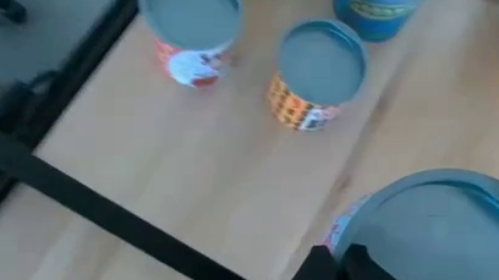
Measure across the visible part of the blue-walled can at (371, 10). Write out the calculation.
True size ≈ 6.5 cm
Edge pixels: (335, 10), (413, 10)
Apparent size = 413 - 335 = 78 px
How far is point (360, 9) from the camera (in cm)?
30.7
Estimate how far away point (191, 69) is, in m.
0.280
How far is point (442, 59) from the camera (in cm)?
40.3
